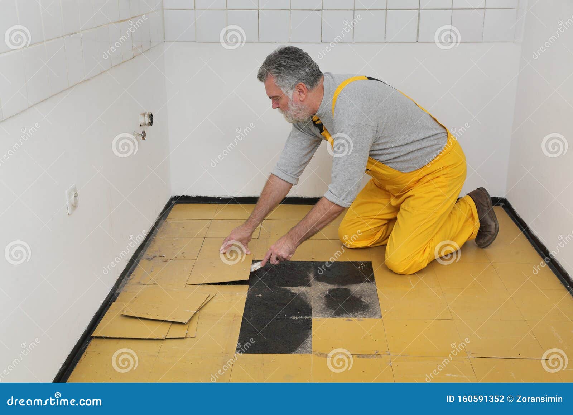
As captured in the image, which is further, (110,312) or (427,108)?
(427,108)

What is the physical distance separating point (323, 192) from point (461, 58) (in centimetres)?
103

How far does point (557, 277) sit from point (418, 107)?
37.5 inches

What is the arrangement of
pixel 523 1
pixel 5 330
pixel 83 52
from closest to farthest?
pixel 5 330, pixel 83 52, pixel 523 1

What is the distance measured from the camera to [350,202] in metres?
2.03

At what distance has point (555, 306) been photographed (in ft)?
7.23

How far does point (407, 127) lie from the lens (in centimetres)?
230

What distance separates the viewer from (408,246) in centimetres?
243

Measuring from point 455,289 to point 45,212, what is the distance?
1.61 meters

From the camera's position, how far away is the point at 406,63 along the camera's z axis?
9.66 ft

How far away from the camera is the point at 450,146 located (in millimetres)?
2461

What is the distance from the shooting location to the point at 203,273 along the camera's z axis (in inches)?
96.3

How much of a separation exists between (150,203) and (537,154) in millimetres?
1919

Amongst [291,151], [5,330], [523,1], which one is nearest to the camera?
[5,330]

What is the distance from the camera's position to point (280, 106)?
2.08 m

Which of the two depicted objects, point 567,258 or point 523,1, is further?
point 523,1

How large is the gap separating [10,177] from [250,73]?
69.0 inches

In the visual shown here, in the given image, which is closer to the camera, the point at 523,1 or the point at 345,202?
the point at 345,202

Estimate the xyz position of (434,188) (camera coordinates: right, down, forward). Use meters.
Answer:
(0.65, -0.08, 2.45)

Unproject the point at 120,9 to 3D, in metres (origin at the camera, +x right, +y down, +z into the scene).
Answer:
(-0.69, -0.82, 2.30)

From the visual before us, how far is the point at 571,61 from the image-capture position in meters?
2.35

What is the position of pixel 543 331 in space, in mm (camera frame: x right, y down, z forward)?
(937, 452, 2041)

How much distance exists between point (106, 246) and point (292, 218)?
1.13 m
